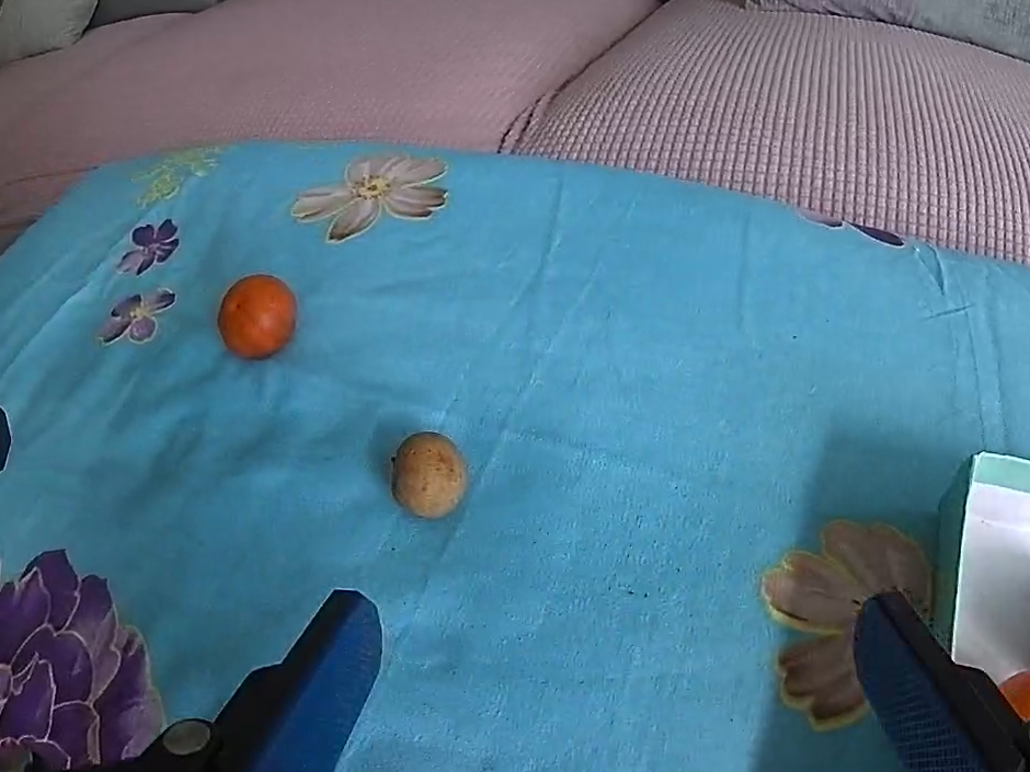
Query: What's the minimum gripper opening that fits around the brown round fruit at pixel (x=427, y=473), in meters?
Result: 0.024 m
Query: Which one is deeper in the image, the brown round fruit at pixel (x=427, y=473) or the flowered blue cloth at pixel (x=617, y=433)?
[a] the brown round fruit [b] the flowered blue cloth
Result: [b]
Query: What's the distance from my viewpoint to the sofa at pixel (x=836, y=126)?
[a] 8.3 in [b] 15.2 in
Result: [b]
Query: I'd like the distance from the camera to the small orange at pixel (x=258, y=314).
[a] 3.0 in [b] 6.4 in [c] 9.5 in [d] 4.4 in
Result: [c]
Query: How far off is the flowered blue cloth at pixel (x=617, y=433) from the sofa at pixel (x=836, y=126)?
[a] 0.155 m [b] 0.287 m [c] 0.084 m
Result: [b]
